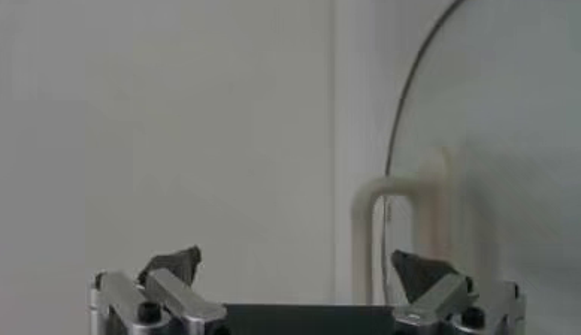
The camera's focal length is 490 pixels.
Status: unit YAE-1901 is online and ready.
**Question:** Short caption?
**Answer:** Gripper facing a pale surface

**Question:** What's the distance from my viewpoint to the handle at [396, 213]?
**Answer:** roughly 35.6 cm

**Question:** From where this photo was taken, how far away is point [226, 222]?
**Answer:** roughly 54.4 cm

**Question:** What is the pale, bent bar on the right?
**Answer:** It looks like a handle.

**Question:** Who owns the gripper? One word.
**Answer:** Unknown

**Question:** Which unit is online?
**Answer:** YAE-1901

